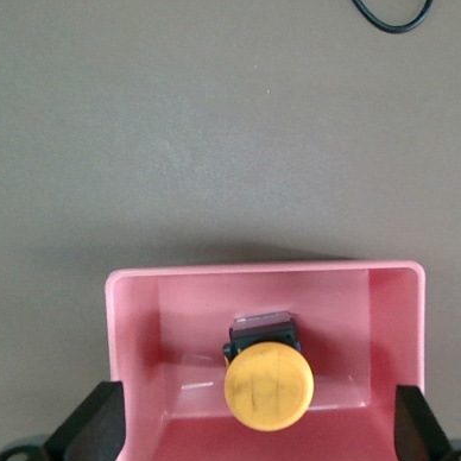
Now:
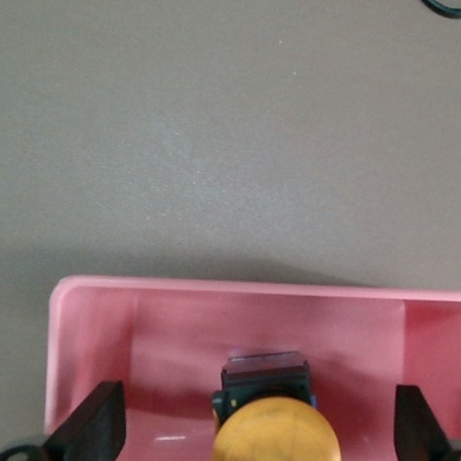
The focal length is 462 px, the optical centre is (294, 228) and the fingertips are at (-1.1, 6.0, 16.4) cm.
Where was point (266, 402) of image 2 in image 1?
[259, 346]
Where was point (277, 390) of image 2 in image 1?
[269, 338]
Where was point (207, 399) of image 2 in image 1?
[219, 349]
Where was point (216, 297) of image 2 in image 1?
[221, 276]
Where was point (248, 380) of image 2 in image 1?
[249, 334]
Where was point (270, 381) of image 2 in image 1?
[265, 334]
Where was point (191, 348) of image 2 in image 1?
[206, 313]
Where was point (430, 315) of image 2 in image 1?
[384, 277]
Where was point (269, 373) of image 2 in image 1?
[264, 328]
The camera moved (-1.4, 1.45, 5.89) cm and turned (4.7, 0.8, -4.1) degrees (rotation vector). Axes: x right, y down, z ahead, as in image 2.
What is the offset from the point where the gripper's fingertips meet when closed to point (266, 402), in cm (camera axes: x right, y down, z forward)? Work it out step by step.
In image 1: (259, 346)
Lens distortion: small
Without the rotation = (259, 346) rotated by (-4.7, -0.8, 4.1) degrees = (242, 384)
Shift in x = 242 − 266 = -24 px
Pixels from centre = 242 − 294 = -52 px
Depth = (focal length × move right − pixels from centre × move ahead) ÷ shift = (462 × (-1.4) − (-52) × 5.89) ÷ (-24) = (-646.8 − (-306.28)) ÷ (-24) = -340.52 ÷ (-24) = 14.2 cm
Right of the camera = (x − centre x) × depth ÷ focal length = (266 − 294) × 14.2 ÷ 462 = -0.9 cm
Down from the camera = (y − centre y) × depth ÷ focal length = (402 − 228) × 14.2 ÷ 462 = 5.3 cm
From the fingertips = (right, down, depth) − fingertips = (-0.9, 5.3, 14.2) − (-1.1, 6.0, 16.4) = (0.2, -0.7, -2.2) cm
If I closed now, would that point be between the fingertips? yes
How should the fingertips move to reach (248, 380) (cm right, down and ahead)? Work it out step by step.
In image 1: (249, 334)
Lens distortion: small
Without the rotation = (249, 334) rotated by (-4.7, -0.8, 4.1) degrees = (232, 371)
Shift in x = 232 − 248 = -16 px
Pixels from centre = 232 − 294 = -62 px
Depth = (focal length × move right − pixels from centre × move ahead) ÷ shift = (462 × (-1.4) − (-62) × 5.89) ÷ (-16) = (-646.8 − (-365.18)) ÷ (-16) = -281.62 ÷ (-16) = 17.6 cm
Right of the camera = (x − centre x) × depth ÷ focal length = (248 − 294) × 17.6 ÷ 462 = -1.8 cm
Down from the camera = (y − centre y) × depth ÷ focal length = (380 − 228) × 17.6 ÷ 462 = 5.8 cm
From the fingertips = (right, down, depth) − fingertips = (-1.8, 5.8, 17.6) − (-1.1, 6.0, 16.4) = (-0.7, -0.2, 1.2) cm
If I closed now, would that point be between the fingertips? maybe
